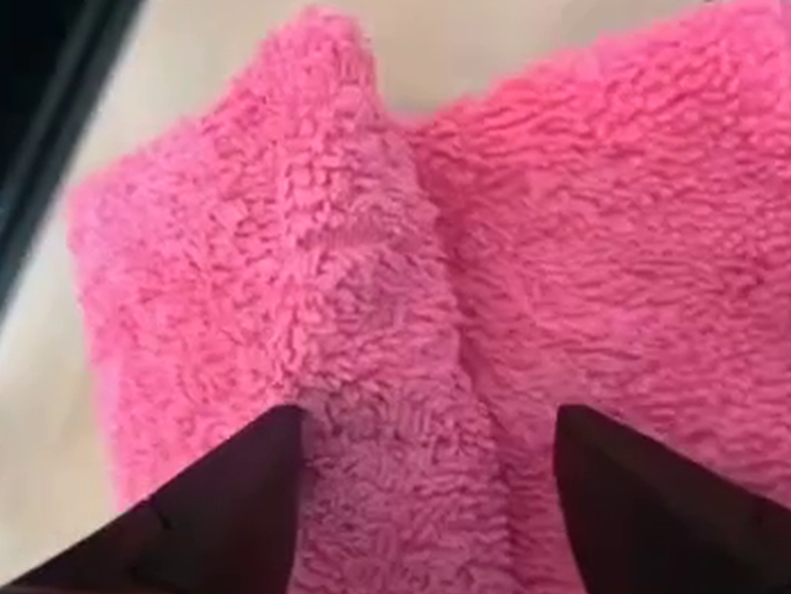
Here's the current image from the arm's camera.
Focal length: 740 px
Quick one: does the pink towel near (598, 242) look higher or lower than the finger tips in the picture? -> Higher.
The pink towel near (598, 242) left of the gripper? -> No.
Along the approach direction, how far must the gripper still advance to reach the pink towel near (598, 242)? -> About 0.5cm.
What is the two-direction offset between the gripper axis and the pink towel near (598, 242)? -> 2.1cm to the right, then 2.7cm up.
